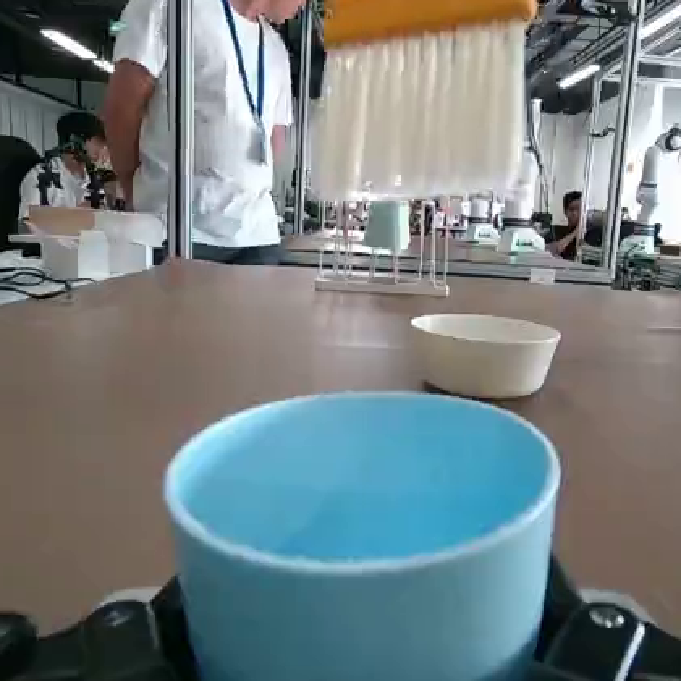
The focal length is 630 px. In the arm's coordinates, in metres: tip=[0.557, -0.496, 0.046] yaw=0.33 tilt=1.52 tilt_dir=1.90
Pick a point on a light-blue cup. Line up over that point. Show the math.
Light-blue cup: at (361, 536)
Going straight down, the gripper lands at: (383, 542)
Gap right in the picture ≈ -0.005 m
Gap up in the picture ≈ -0.006 m
Picture right, in the arm's axes = (cos(yaw), sin(yaw)) = (cos(0.33), sin(0.33)) = (0.946, 0.324)
Picture up, in the arm's axes = (-sin(yaw), cos(yaw)) = (-0.324, 0.946)
Move = gap right × picture right + gap up × picture up = -0.005 × (0.946, 0.324) + (-0.006) × (-0.324, 0.946) = (-0.003, -0.007) m
Target = tip + move = (0.557, -0.496) + (-0.003, -0.007) = (0.554, -0.503) m
Length of the move = √((-0.003)² + (-0.007)²) = 0.008 m
Already lined up (within 0.02 m)? 0.008 < 0.02, so yes
